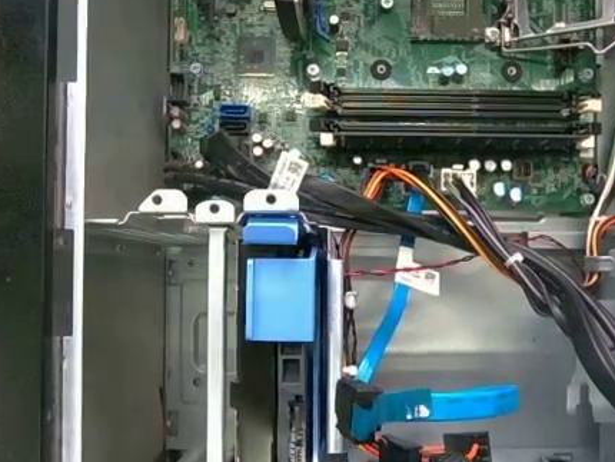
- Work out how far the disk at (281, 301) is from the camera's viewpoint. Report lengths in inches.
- Looks like 7.1in.
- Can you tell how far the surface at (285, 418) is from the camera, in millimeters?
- The depth is 183mm.
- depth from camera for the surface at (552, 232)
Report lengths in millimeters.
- 323mm, roughly.
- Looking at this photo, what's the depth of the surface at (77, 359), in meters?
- It's about 0.175m away.
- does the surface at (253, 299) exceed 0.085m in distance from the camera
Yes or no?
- yes
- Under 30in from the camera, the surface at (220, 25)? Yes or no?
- yes
